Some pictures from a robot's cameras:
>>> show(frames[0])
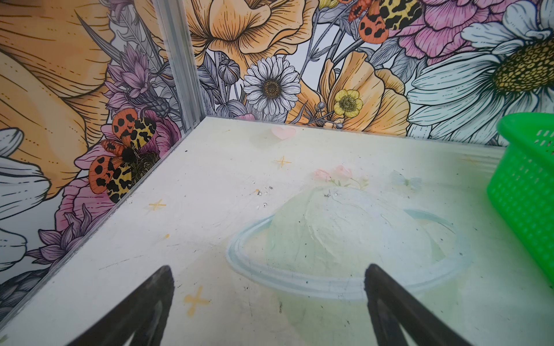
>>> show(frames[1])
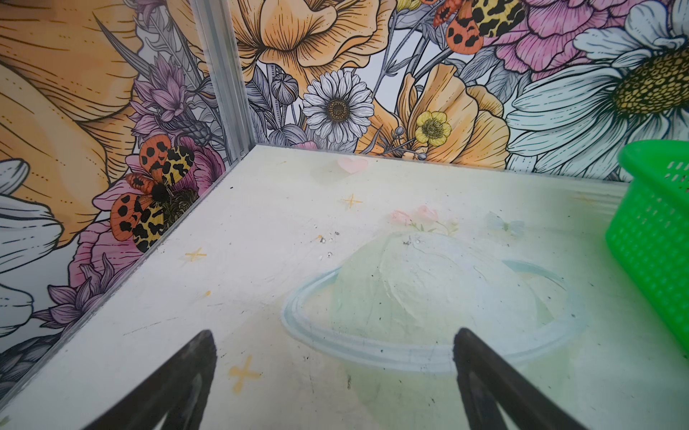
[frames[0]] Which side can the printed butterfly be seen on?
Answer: left
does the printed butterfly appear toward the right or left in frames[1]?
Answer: left
